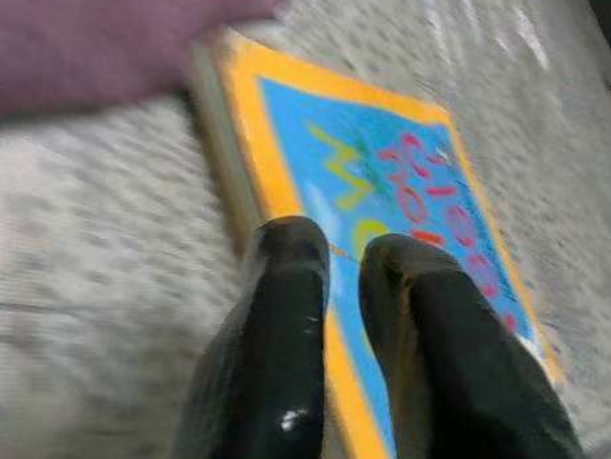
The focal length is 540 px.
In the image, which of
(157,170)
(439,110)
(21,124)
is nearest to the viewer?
(21,124)

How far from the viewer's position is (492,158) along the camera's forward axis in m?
0.369

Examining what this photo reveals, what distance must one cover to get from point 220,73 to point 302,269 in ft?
0.379

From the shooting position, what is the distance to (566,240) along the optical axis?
1.421 ft

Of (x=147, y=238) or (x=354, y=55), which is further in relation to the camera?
(x=354, y=55)

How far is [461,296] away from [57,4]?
0.101 m

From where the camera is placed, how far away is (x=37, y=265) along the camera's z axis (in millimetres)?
122

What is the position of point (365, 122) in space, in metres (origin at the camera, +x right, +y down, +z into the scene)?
(0.027, -0.048, 0.240)

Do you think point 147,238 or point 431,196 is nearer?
point 147,238

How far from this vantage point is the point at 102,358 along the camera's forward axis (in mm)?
125

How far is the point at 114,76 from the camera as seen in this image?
141 millimetres

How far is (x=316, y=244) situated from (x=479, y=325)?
0.033 m

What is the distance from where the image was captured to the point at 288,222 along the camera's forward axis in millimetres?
103

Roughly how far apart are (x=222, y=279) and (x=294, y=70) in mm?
94

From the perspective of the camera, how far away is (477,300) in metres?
0.072

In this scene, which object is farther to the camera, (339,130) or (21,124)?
(339,130)

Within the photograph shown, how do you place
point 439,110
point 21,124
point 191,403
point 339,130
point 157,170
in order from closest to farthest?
point 191,403 → point 21,124 → point 157,170 → point 339,130 → point 439,110

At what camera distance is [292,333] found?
0.066 meters

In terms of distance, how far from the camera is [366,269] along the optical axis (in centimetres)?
9.9

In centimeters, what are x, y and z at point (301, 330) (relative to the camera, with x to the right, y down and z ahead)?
(-0.1, 1.2, 6.7)

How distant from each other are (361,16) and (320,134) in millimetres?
123

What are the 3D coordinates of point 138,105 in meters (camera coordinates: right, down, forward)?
(-0.050, -0.037, 0.159)

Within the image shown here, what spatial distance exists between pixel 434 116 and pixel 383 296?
0.244m
